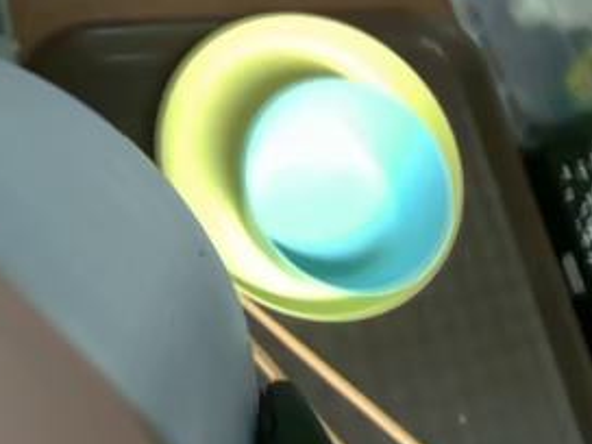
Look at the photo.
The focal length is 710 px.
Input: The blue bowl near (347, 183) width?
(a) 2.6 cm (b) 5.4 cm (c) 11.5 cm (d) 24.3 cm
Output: c
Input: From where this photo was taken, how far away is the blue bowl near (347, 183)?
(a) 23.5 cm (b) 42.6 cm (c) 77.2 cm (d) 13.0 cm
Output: b
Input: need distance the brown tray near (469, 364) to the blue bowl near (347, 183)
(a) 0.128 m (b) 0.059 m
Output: a
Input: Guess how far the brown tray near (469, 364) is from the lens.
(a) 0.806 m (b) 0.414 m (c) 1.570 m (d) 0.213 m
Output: b
